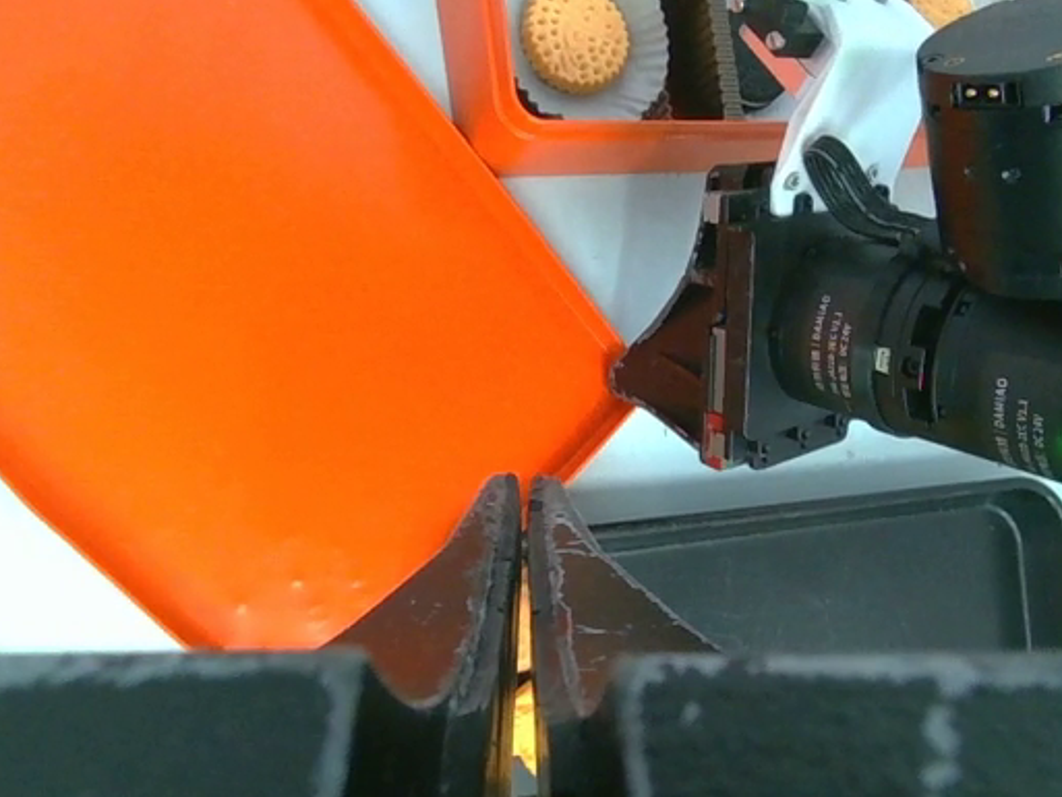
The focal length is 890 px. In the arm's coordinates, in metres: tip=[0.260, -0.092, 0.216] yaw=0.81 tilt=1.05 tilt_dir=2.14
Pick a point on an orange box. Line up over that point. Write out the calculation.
Orange box: pixel (531, 145)
Spot straight below the gripper: (321, 497)
Error right in the image ≈ 0.067 m
Error up in the image ≈ 0.131 m
Image right, in the arm's axes = (cos(yaw), sin(yaw)) = (cos(0.81), sin(0.81)) = (0.689, 0.724)
Image up, in the arm's axes = (-sin(yaw), cos(yaw)) = (-0.724, 0.689)
Move = error right · image right + error up · image up = 0.067 · (0.689, 0.724) + 0.131 · (-0.724, 0.689) = (-0.049, 0.139) m
New position = tip + move = (0.260, -0.092) + (-0.049, 0.139) = (0.211, 0.047) m
Length of the move = √((-0.049)² + 0.139²) = 0.147 m
Already lined up (within 0.02 m)? 0.147 ≥ 0.02, so no
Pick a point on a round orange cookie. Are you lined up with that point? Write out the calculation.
Round orange cookie: pixel (574, 21)
Spot straight below the gripper: (321, 497)
Error right in the image ≈ 0.096 m
Error up in the image ≈ 0.199 m
Image right, in the arm's axes = (cos(yaw), sin(yaw)) = (cos(0.81), sin(0.81)) = (0.689, 0.724)
Image up, in the arm's axes = (-sin(yaw), cos(yaw)) = (-0.724, 0.689)
Move = error right · image right + error up · image up = 0.096 · (0.689, 0.724) + 0.199 · (-0.724, 0.689) = (-0.078, 0.207) m
New position = tip + move = (0.260, -0.092) + (-0.078, 0.207) = (0.182, 0.115) m
Length of the move = √((-0.078)² + 0.207²) = 0.221 m
Lined up (within 0.02 m)? 0.221 ≥ 0.02, so no
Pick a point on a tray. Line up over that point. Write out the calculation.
Tray: pixel (920, 570)
Spot straight below the gripper: (321, 497)
Error right in the image ≈ 0.298 m
Error up in the image ≈ -0.038 m
Image right, in the arm's axes = (cos(yaw), sin(yaw)) = (cos(0.81), sin(0.81)) = (0.689, 0.724)
Image up, in the arm's axes = (-sin(yaw), cos(yaw)) = (-0.724, 0.689)
Move = error right · image right + error up · image up = 0.298 · (0.689, 0.724) + (-0.038) · (-0.724, 0.689) = (0.233, 0.190) m
New position = tip + move = (0.260, -0.092) + (0.233, 0.190) = (0.493, 0.098) m
Length of the move = √(0.233² + 0.190²) = 0.301 m
Already lined up (within 0.02 m)? 0.301 ≥ 0.02, so no
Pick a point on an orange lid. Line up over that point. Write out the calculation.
Orange lid: pixel (54, 110)
Spot straight below the gripper: (321, 497)
Error right in the image ≈ -0.098 m
Error up in the image ≈ 0.136 m
Image right, in the arm's axes = (cos(yaw), sin(yaw)) = (cos(0.81), sin(0.81)) = (0.689, 0.724)
Image up, in the arm's axes = (-sin(yaw), cos(yaw)) = (-0.724, 0.689)
Move = error right · image right + error up · image up = -0.098 · (0.689, 0.724) + 0.136 · (-0.724, 0.689) = (-0.166, 0.023) m
New position = tip + move = (0.260, -0.092) + (-0.166, 0.023) = (0.094, -0.069) m
Length of the move = √((-0.166)² + 0.023²) = 0.168 m
Already lined up (within 0.02 m)? 0.168 ≥ 0.02, so no
